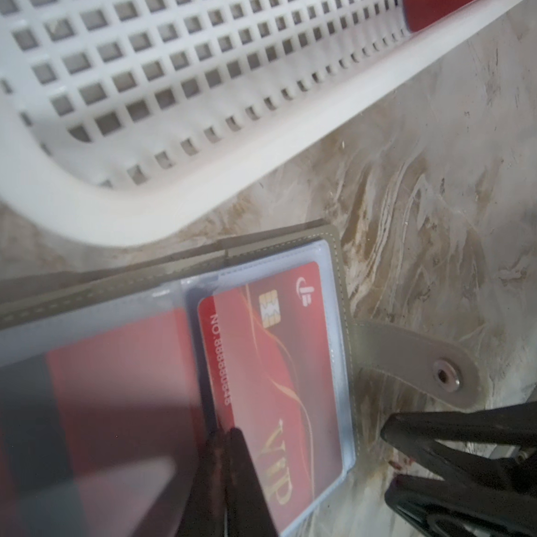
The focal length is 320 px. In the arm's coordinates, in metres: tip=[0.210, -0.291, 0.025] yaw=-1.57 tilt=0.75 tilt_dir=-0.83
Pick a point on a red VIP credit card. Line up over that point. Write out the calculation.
Red VIP credit card: pixel (263, 323)
Spot straight below the gripper: (203, 428)
Offset right in the image ≈ 0.016 m
Offset up in the image ≈ 0.033 m
Image right, in the arm's axes = (cos(yaw), sin(yaw)) = (cos(-1.57), sin(-1.57)) = (0.001, -1.000)
Image up, in the arm's axes = (-sin(yaw), cos(yaw)) = (1.000, 0.001)
Move = offset right × image right + offset up × image up = 0.016 × (0.001, -1.000) + 0.033 × (1.000, 0.001) = (0.033, -0.016) m
Target = tip + move = (0.210, -0.291) + (0.033, -0.016) = (0.243, -0.307) m
Distance to move = √(0.033² + (-0.016)²) = 0.037 m
Lined up before moving (within 0.02 m)? 0.037 ≥ 0.02, so no
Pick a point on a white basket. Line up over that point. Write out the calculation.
White basket: pixel (160, 87)
Spot straight below the gripper: (203, 428)
Offset right in the image ≈ -0.017 m
Offset up in the image ≈ 0.101 m
Image right, in the arm's axes = (cos(yaw), sin(yaw)) = (cos(-1.57), sin(-1.57)) = (0.001, -1.000)
Image up, in the arm's axes = (-sin(yaw), cos(yaw)) = (1.000, 0.001)
Move = offset right × image right + offset up × image up = -0.017 × (0.001, -1.000) + 0.101 × (1.000, 0.001) = (0.101, 0.017) m
Target = tip + move = (0.210, -0.291) + (0.101, 0.017) = (0.311, -0.274) m
Distance to move = √(0.101² + 0.017²) = 0.102 m
Lined up before moving (within 0.02 m)? 0.102 ≥ 0.02, so no
